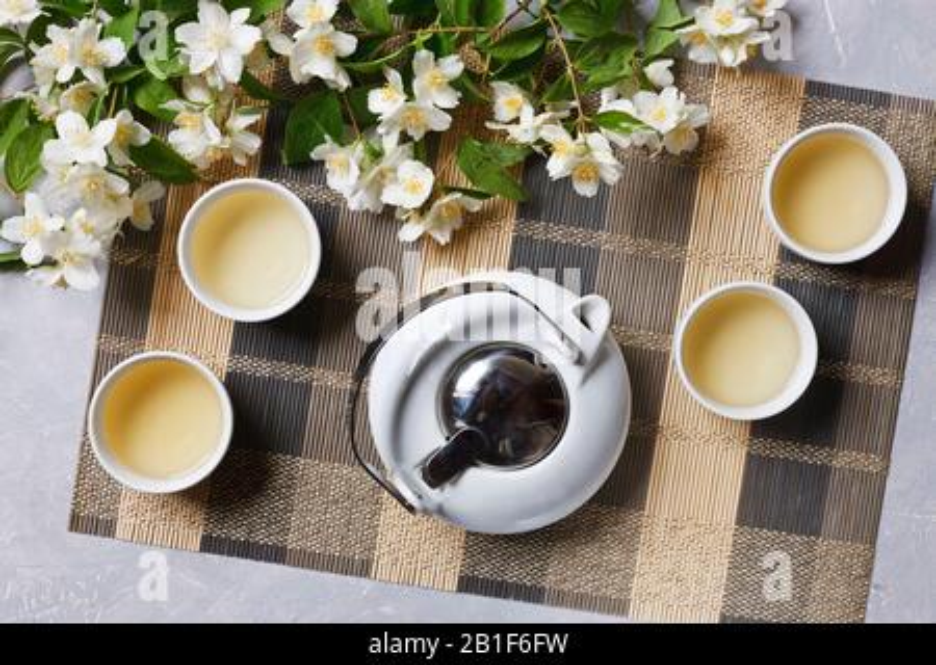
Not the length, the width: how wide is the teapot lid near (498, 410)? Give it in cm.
6.3 centimetres.
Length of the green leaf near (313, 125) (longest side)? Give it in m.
0.044 metres.
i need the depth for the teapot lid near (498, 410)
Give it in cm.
94.6 centimetres.
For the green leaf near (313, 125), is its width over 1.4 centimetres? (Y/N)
Y.
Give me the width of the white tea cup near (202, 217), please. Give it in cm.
7.4 centimetres.
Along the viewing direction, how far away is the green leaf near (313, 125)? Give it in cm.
100.8 centimetres.
